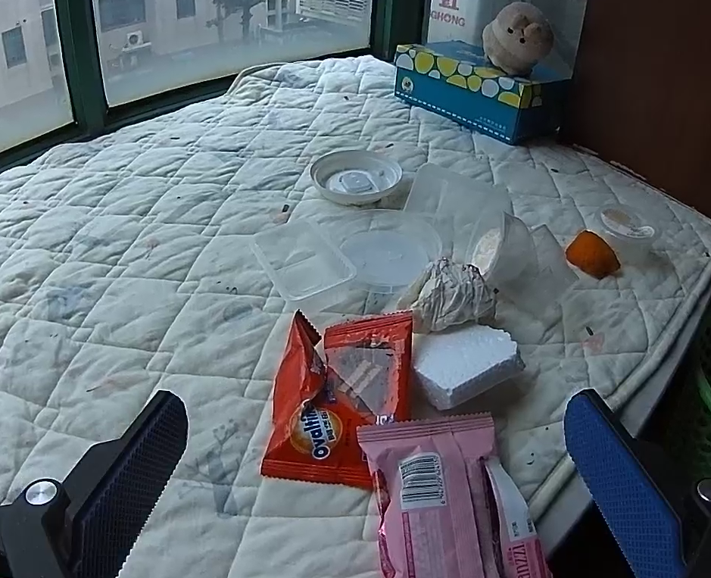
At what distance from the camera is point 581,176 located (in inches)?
20.52

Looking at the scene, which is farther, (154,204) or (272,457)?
(154,204)

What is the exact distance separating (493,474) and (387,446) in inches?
2.31

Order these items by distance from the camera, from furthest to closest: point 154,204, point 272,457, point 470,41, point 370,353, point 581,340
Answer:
point 470,41 > point 154,204 > point 581,340 > point 370,353 > point 272,457

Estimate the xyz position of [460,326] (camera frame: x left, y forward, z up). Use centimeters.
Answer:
(-7.0, 30.7, -2.5)

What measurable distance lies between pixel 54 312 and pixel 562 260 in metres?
0.447

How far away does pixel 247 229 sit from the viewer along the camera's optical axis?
42.1cm

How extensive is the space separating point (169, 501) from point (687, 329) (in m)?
0.421

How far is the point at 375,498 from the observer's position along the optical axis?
23.9cm

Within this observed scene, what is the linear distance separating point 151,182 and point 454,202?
1.106 ft

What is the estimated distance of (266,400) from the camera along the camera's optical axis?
288 millimetres

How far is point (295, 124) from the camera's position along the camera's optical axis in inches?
23.75

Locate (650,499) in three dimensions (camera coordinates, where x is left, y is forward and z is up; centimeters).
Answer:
(-5.4, 6.7, -4.0)

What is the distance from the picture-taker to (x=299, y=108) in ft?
2.132

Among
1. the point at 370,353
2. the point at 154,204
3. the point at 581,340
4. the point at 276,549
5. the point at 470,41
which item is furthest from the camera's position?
the point at 470,41

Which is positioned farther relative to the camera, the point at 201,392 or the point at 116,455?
the point at 201,392

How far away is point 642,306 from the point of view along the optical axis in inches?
13.77

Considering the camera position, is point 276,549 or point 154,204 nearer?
point 276,549

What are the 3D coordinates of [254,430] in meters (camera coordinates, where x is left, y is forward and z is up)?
(0.062, 0.272, -0.087)

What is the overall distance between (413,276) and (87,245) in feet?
1.015

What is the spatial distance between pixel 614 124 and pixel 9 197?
0.797 metres

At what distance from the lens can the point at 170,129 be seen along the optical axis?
23.46 inches

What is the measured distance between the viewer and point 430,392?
0.268 m
